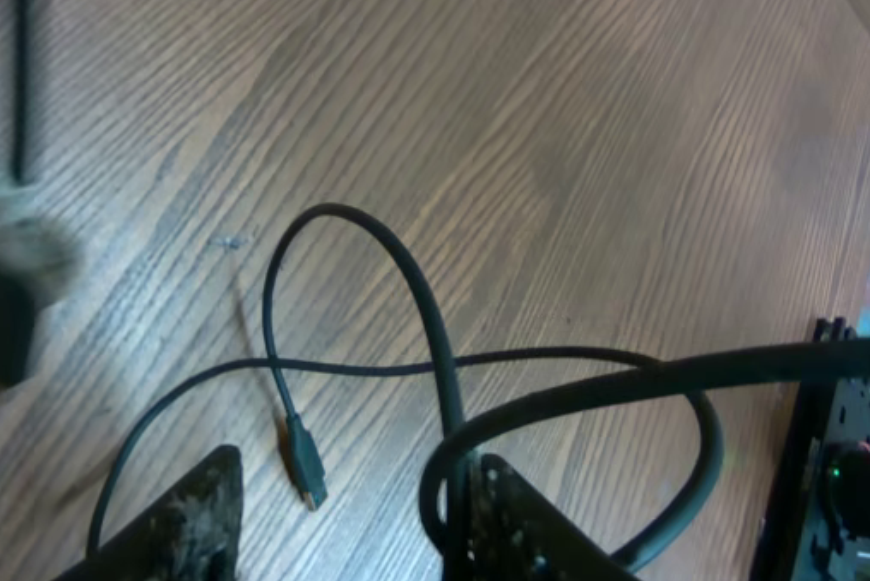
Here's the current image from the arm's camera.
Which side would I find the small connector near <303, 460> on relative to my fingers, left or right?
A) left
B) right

A

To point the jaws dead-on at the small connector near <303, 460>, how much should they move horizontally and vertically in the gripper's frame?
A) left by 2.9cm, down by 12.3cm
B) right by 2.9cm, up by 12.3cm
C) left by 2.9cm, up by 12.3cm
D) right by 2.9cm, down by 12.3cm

A

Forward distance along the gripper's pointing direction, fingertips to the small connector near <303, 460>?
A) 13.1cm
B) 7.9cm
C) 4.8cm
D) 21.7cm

A

